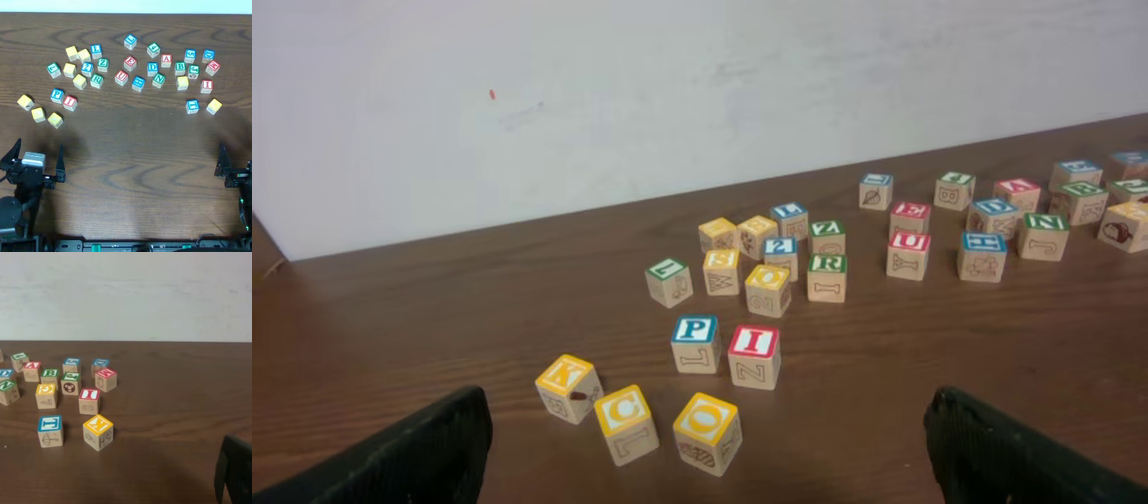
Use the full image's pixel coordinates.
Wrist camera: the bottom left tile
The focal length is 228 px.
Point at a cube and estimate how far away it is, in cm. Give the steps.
Location: (30, 366)
Edges: (30, 382), (32, 361)
Apparent size = √((32 - 30)² + (382 - 361)²) = 21 px
Actual size ≈ 4.2 cm
Depth = focal length × actual size / apparent size = 228 × 4.2 / 21 = 45.6 cm
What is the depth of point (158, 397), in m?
0.40
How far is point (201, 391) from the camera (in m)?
0.42
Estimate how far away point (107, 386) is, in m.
0.41
